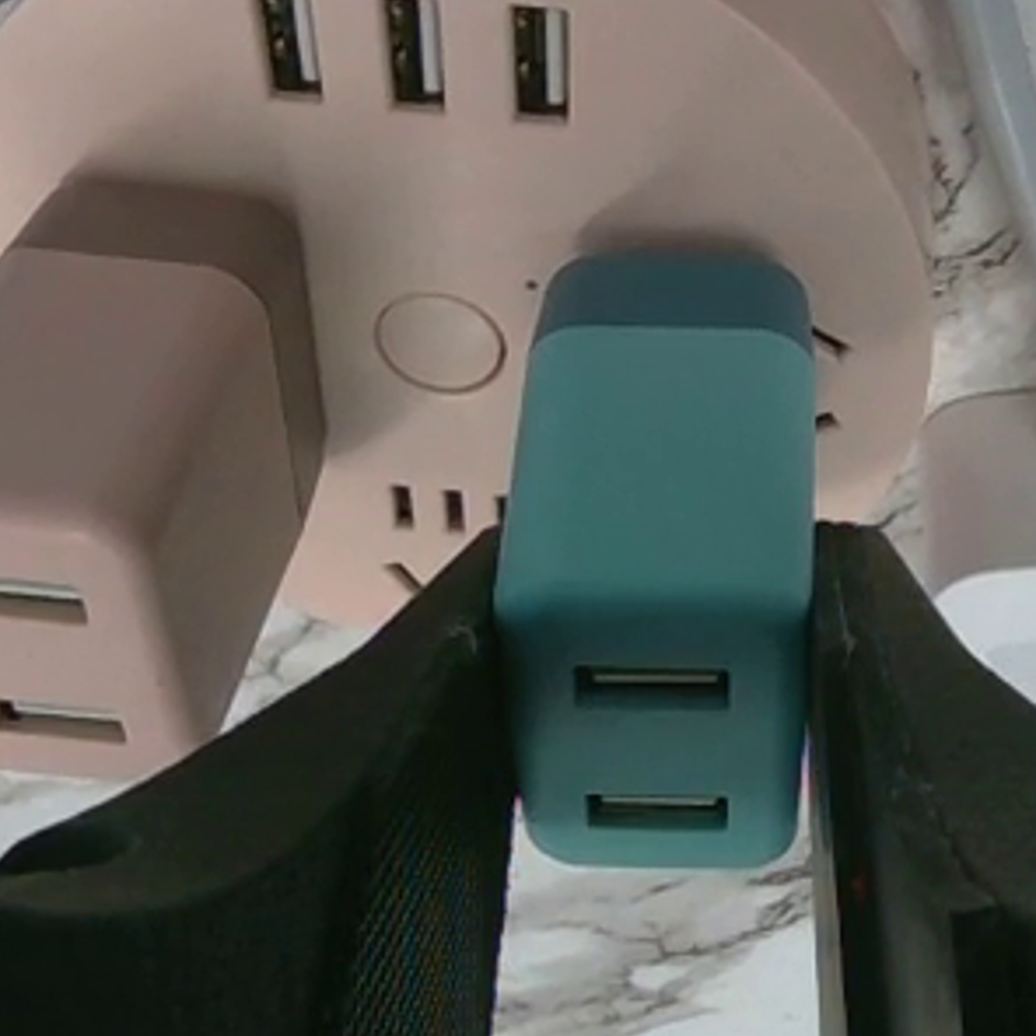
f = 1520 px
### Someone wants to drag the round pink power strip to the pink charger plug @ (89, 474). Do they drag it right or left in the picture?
left

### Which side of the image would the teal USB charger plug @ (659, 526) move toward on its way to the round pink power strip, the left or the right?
left

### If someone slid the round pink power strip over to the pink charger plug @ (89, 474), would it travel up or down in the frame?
down

